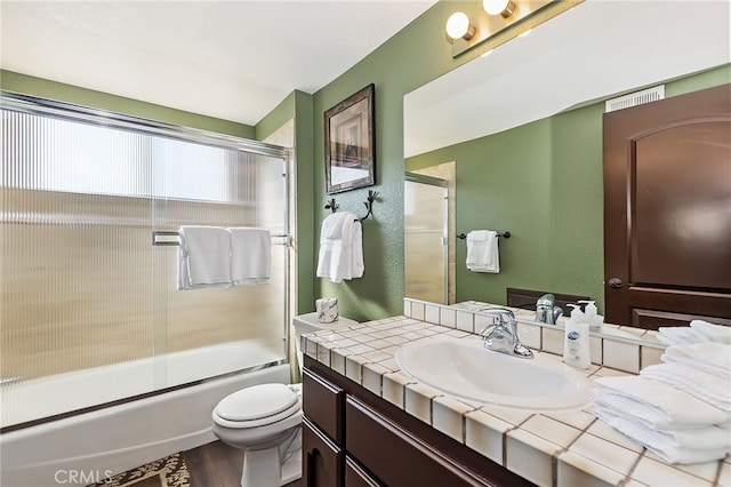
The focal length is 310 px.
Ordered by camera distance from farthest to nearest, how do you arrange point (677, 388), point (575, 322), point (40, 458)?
point (40, 458), point (575, 322), point (677, 388)

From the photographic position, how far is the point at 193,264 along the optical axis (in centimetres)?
192

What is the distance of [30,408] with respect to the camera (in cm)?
154

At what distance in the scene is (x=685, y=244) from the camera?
794mm

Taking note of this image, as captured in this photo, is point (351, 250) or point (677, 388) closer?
point (677, 388)

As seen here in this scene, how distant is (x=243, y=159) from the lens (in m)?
2.21

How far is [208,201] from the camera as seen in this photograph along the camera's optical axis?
2.07 m

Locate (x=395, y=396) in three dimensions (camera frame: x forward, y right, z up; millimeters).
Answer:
(798, 77, -388)

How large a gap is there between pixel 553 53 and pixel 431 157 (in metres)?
0.57

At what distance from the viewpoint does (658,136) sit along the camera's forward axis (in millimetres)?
835

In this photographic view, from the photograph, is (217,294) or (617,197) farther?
(217,294)

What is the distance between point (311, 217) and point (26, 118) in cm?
157

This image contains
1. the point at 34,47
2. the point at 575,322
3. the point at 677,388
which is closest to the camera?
the point at 677,388

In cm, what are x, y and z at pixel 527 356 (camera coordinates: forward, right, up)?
(97, 50, -35)

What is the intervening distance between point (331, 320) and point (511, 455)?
60.0 inches

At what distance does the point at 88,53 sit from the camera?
1.87 meters

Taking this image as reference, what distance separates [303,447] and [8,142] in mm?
1978

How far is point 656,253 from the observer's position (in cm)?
85

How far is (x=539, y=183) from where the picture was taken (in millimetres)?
1078

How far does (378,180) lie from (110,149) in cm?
151

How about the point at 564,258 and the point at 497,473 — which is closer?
the point at 497,473

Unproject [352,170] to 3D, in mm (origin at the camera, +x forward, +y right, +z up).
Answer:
(1969, -82, 455)

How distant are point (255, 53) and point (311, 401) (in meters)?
1.92
